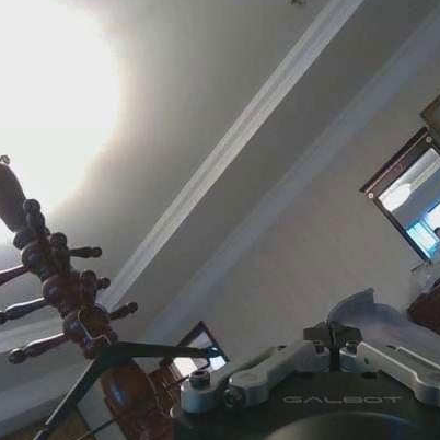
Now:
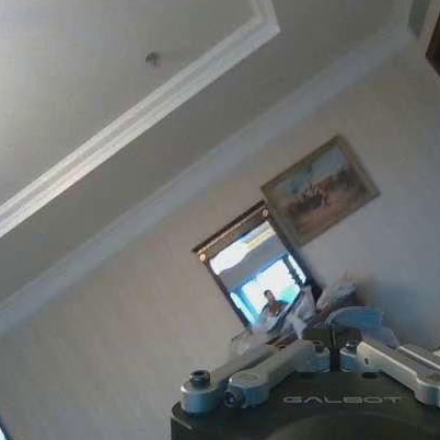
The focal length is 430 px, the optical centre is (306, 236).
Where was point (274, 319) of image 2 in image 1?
out of view
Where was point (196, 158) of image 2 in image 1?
[350, 97]
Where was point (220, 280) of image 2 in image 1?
[392, 216]
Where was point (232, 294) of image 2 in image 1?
[407, 228]
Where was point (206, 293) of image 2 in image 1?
[380, 230]
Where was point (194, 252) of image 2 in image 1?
[362, 191]
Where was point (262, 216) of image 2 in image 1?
[426, 143]
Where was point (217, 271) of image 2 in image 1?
[388, 208]
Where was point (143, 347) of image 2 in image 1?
[328, 287]
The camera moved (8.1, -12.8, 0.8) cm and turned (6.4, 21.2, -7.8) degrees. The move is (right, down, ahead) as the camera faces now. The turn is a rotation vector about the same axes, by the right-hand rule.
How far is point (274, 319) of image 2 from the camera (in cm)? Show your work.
Match in image 1: out of view, so can't triangulate
Depth by eye ≈ 339.5 cm
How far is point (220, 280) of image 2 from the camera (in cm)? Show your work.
Match in image 1: (392, 216)
Lens distortion: small
Without the rotation = (392, 216) rotated by (-6.4, -21.2, 7.8) degrees = (230, 265)
Parallax in y = 265 - 280 = -15 px
Pixels from centre = 265 - 236 = 29 px
Depth = (focal length × move down - pixels from centre × move ahead) / parallax = (430 × (-12.8) - 29 × 0.8) / (-15) = (-5504 - 23.2) / (-15) = -5527.2 / (-15) = 368.5 cm
